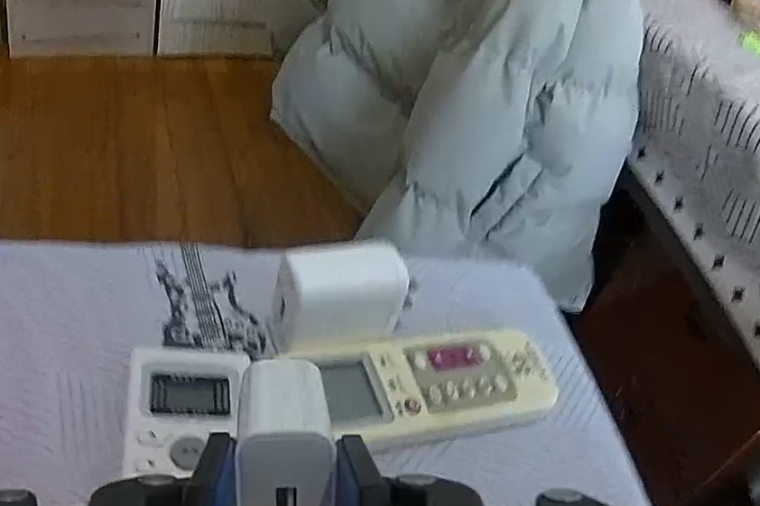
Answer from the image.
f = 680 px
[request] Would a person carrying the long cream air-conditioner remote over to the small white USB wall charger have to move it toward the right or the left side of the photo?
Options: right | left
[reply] left
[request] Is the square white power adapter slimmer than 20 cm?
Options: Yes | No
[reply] Yes
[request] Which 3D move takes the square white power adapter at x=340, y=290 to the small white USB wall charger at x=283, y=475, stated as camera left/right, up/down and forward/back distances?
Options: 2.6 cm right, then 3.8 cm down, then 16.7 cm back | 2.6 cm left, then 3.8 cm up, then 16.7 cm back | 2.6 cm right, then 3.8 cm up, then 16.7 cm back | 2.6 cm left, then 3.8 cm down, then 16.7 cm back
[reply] 2.6 cm left, then 3.8 cm down, then 16.7 cm back
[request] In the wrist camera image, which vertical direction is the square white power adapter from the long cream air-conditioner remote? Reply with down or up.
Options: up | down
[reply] up
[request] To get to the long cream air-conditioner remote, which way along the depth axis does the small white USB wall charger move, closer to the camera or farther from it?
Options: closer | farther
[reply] farther
